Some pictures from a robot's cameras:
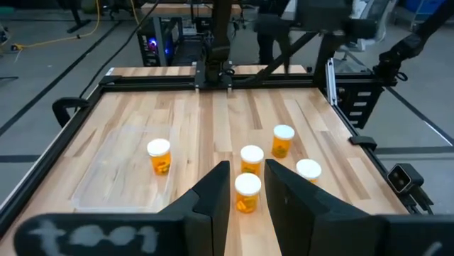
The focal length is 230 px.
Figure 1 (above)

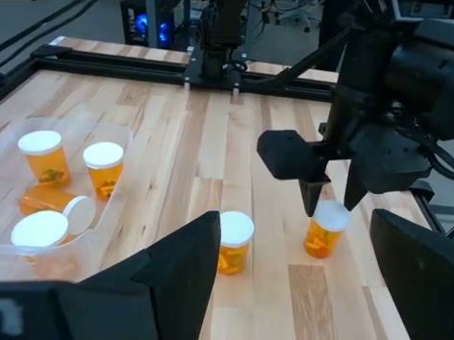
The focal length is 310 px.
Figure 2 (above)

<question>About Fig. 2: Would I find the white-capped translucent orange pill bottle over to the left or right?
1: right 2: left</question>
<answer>1</answer>
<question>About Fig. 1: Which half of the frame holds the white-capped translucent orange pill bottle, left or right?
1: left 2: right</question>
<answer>1</answer>
